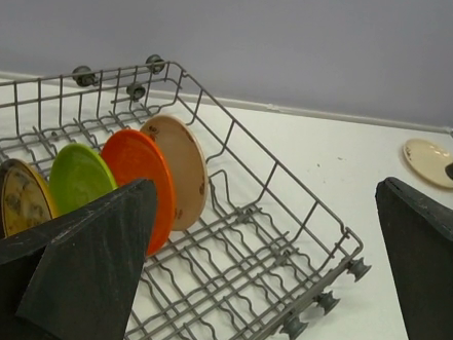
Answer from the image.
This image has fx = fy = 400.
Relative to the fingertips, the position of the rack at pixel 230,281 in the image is lower.
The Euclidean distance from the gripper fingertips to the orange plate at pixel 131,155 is 14.4 inches.
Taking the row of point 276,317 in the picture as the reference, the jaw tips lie above it.
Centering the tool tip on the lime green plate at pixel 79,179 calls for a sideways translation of 8.6 inches left.
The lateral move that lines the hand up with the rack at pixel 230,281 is 2.3 inches left.
